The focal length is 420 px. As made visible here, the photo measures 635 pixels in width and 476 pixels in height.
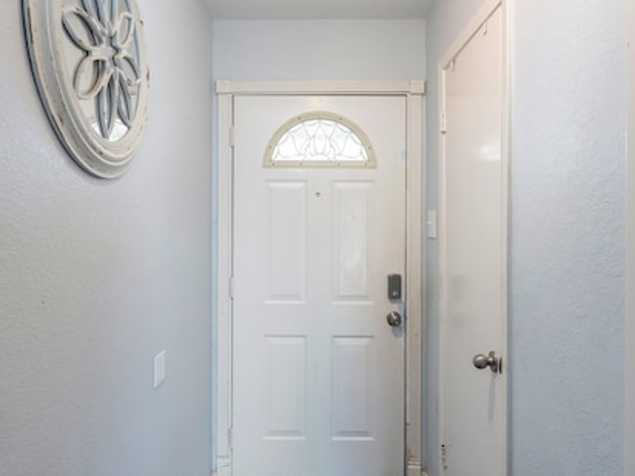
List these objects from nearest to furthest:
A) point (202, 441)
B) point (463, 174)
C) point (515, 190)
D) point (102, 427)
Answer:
point (102, 427) → point (515, 190) → point (463, 174) → point (202, 441)

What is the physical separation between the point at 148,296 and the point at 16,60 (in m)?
0.76

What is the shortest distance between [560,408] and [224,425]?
1646mm

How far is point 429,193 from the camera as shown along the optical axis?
2089 mm

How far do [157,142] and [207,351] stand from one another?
44.0 inches

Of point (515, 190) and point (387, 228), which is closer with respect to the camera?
point (515, 190)

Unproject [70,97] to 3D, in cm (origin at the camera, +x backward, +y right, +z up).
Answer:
(-77, -47, 26)

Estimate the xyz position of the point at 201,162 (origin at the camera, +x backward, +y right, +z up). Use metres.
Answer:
(-1.91, -0.54, 0.35)

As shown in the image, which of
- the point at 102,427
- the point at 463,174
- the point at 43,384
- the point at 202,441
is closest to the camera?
the point at 43,384

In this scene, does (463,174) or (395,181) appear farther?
(395,181)

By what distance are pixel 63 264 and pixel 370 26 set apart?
1.92m

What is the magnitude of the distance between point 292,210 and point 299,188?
117mm

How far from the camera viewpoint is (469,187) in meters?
1.55

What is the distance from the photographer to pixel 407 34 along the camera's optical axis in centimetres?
216

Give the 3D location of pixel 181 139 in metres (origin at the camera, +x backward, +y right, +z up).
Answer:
(-1.60, -0.53, 0.38)

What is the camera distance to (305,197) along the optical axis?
84.0 inches

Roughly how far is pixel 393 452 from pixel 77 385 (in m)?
1.77

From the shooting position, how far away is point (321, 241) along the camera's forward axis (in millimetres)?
2142

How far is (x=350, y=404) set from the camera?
2.18 m

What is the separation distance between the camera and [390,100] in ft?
7.08

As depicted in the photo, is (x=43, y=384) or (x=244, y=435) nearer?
(x=43, y=384)

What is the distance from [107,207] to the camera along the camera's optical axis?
3.26 feet

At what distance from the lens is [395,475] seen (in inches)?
85.5
